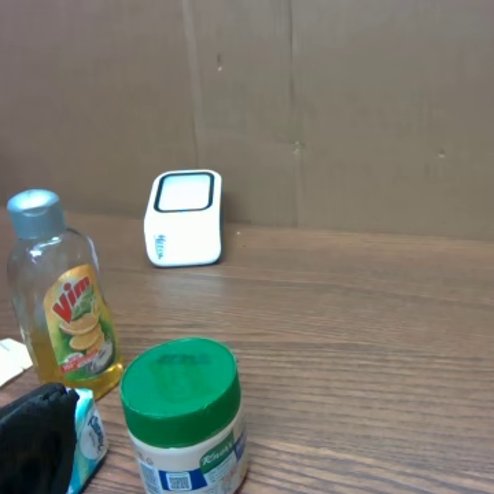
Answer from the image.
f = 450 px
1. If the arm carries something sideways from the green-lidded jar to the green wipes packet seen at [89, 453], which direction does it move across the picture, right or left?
left
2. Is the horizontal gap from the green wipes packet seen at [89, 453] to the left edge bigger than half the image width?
no
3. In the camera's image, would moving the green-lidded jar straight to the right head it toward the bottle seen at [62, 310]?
no
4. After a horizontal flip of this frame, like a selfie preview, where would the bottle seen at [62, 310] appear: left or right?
right
